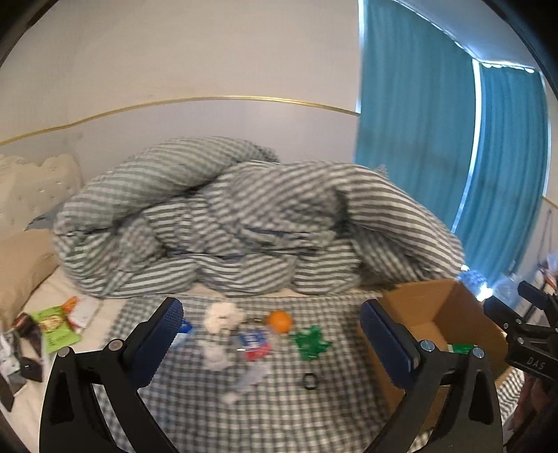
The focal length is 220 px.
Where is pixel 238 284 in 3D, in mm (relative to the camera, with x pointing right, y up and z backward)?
(-81, -113, -524)

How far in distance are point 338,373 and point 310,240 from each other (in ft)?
0.99

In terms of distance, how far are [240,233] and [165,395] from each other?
0.38 metres

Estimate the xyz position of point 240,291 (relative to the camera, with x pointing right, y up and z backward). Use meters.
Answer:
(-0.077, -0.132, -0.530)

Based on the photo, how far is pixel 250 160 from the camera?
54.3 cm

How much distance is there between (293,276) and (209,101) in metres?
1.09

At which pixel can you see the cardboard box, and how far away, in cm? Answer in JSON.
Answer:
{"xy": [432, 314], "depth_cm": 42.1}

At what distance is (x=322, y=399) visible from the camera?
30.2cm

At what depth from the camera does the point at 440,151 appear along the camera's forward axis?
4.474 ft

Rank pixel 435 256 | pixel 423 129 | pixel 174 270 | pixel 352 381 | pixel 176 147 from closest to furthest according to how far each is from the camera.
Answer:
pixel 352 381, pixel 435 256, pixel 176 147, pixel 174 270, pixel 423 129

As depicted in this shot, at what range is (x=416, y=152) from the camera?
4.471ft

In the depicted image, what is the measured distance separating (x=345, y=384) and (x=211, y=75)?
57.49 inches

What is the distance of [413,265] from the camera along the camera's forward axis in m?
0.42

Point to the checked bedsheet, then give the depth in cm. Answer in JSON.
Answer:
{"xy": [279, 411], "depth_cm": 28.0}

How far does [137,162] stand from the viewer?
0.38 metres

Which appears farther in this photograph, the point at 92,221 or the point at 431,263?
the point at 431,263

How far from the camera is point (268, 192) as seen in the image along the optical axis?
1.474 ft

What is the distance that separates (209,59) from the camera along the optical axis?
2.932 feet

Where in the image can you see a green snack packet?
(54, 326)

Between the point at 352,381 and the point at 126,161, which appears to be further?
the point at 126,161

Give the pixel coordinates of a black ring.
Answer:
(309, 381)

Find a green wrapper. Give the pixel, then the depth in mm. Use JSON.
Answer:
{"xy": [310, 342], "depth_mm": 407}

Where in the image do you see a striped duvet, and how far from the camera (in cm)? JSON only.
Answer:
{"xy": [244, 223], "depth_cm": 46.5}
